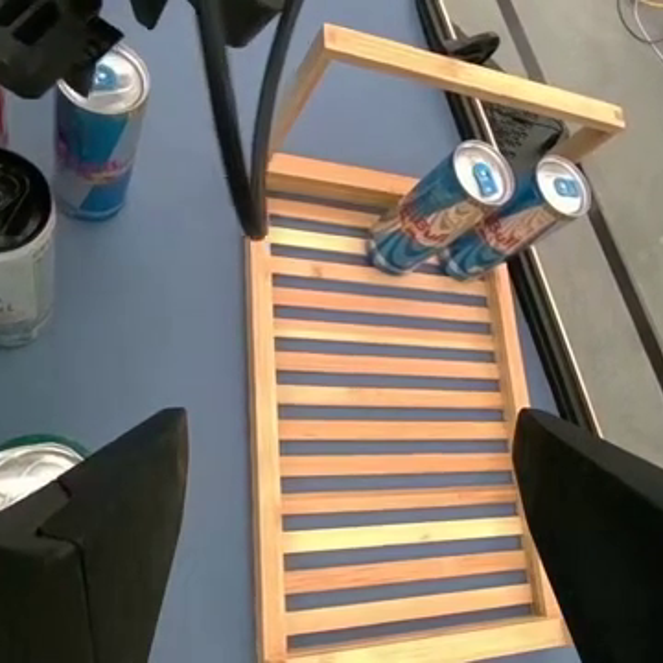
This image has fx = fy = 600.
- If a vertical line through the gripper splits the frame and I delete the piece holding the silver-topped can located at [100, 118], is it the left or right piece that gets deleted?
= left
- If a marble started at the silver can located at [30, 459] and rolled straight toward the right edge of the photo, would it cross the photo's centre line?
= yes
- Which side of centre, right or left, is the only one the silver-topped can located at [100, 118] is absent from?
= right
